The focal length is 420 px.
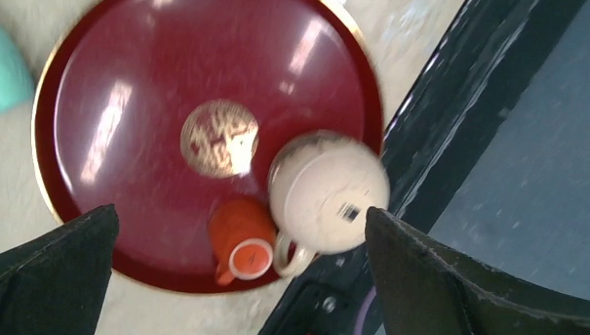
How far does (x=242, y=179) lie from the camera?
0.394 m

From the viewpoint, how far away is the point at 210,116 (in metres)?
0.366

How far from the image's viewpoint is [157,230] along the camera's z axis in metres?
0.389

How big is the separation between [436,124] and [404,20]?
0.361ft

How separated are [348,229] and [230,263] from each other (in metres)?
0.105

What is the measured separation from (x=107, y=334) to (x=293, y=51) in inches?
13.11

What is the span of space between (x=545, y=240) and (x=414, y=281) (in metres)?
0.509

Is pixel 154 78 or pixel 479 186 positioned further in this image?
pixel 479 186

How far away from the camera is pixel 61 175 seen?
1.123ft

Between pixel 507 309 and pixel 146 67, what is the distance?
1.073 feet

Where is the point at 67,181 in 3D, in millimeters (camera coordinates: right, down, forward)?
(-196, 12, 347)

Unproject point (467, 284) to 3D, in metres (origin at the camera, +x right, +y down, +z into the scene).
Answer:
(0.033, 0.022, 0.083)

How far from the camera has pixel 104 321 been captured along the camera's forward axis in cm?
41.1

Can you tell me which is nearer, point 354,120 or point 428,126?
point 354,120

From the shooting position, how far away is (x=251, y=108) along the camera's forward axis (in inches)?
14.73

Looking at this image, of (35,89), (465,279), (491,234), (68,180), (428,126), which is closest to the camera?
(465,279)

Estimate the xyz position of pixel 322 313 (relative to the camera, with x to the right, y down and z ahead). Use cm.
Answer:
(2.9, 15.8, 47.0)

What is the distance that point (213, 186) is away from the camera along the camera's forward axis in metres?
0.389

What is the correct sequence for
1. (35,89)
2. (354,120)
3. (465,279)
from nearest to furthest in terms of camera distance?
(465,279), (35,89), (354,120)

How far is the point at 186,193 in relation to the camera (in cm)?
38.4

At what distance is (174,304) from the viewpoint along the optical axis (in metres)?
0.426

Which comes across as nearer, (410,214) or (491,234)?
(410,214)

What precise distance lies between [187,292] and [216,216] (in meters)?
0.077
